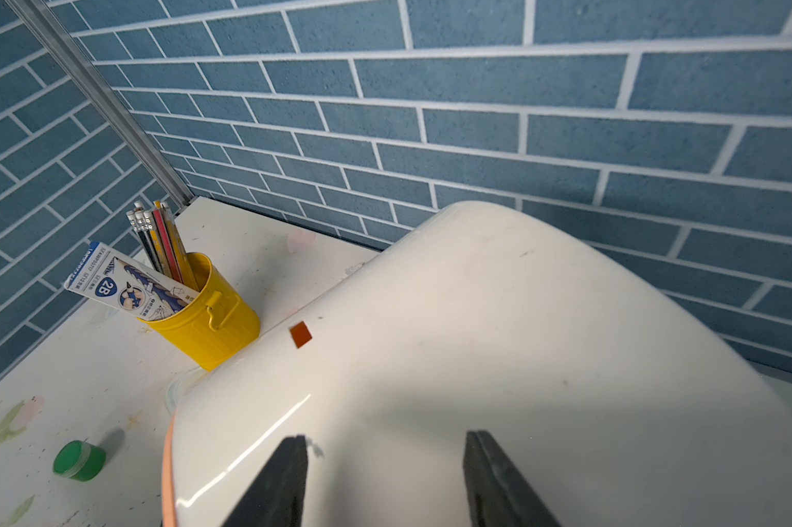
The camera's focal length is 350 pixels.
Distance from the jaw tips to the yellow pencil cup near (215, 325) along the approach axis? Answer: Around 0.253 m.
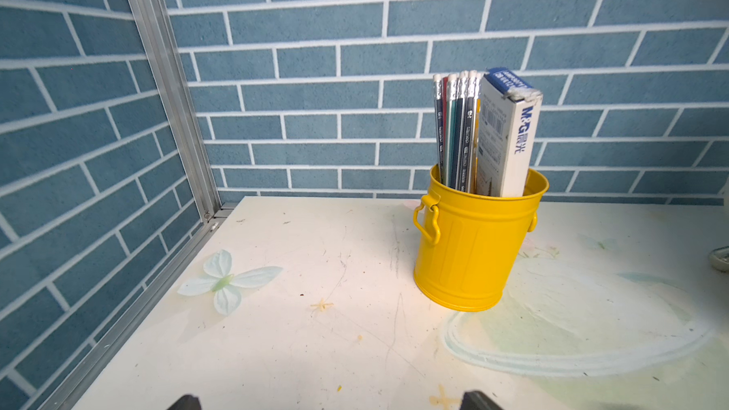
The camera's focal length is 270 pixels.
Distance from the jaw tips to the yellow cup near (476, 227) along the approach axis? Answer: Around 0.138 m.
